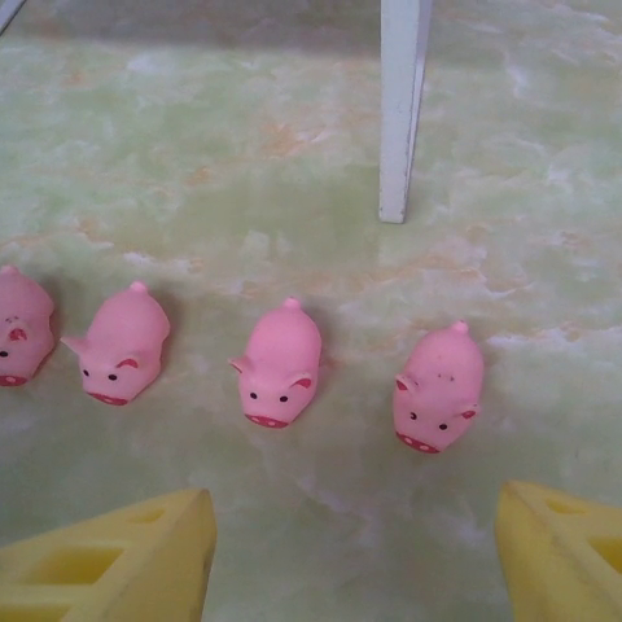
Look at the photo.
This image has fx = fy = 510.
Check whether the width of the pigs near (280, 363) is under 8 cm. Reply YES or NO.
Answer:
YES
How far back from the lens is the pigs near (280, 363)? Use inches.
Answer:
around 7.6 in
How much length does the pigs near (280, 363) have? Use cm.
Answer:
around 4.5 cm
